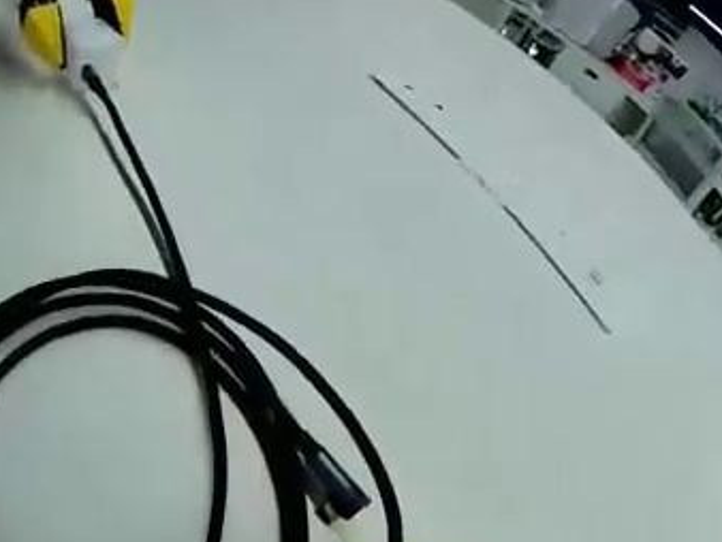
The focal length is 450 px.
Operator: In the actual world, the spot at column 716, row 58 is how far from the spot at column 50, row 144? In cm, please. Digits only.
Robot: 787.3
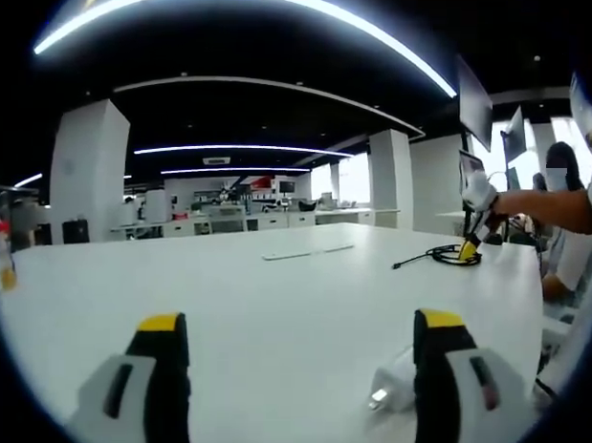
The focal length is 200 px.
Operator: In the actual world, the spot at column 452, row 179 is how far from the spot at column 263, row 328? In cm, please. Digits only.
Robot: 574.4
